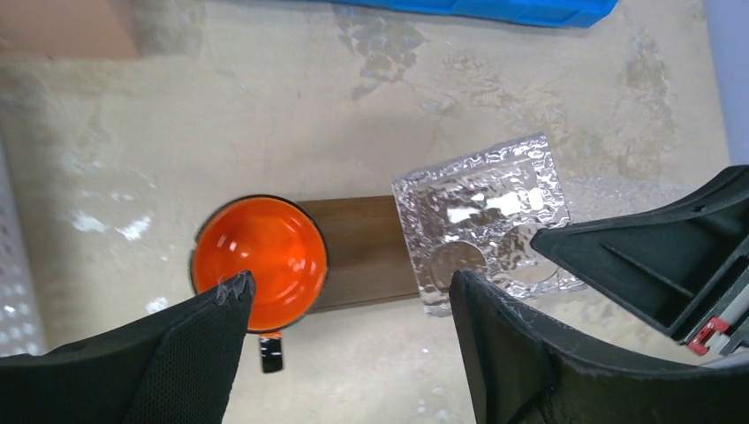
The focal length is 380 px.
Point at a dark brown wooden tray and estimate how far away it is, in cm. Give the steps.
Pixel: (370, 274)
Edges: (352, 199), (365, 304)
Size in the image = sqrt((365 - 352)^2 + (304 - 199)^2) = 106 px
Physical size ≈ 9.8 cm
Distance = focal length * physical size / size in the image = 380 * 9.8 / 106 = 35.1 cm
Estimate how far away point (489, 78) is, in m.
0.446
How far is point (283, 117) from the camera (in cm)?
36.9
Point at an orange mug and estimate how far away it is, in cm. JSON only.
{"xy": [258, 238], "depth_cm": 31.9}
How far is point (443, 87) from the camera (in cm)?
42.6
